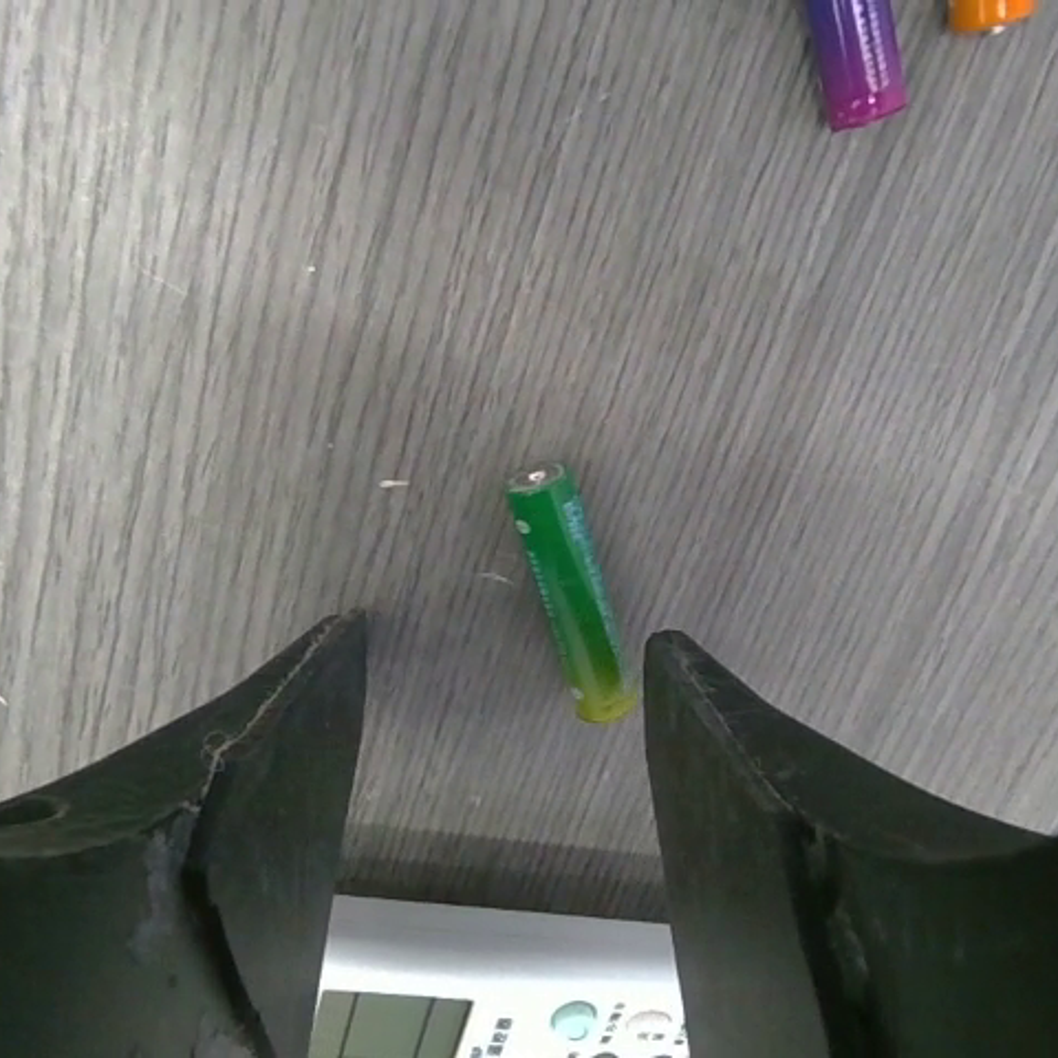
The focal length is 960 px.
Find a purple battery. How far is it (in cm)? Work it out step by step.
Location: (860, 87)
Opposite edges: (818, 66), (899, 52)
Apparent size = √((899 − 818)² + (66 − 52)²) = 82 px
Real size ≈ 1.0 cm
Distance from the camera = focal length × real size ÷ apparent size = 960 × 1.0 ÷ 82 = 11.7 cm
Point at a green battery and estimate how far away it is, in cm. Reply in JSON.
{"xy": [543, 494], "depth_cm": 14.1}
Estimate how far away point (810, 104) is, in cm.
13.2
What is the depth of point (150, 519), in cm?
14.0
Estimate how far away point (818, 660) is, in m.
0.17
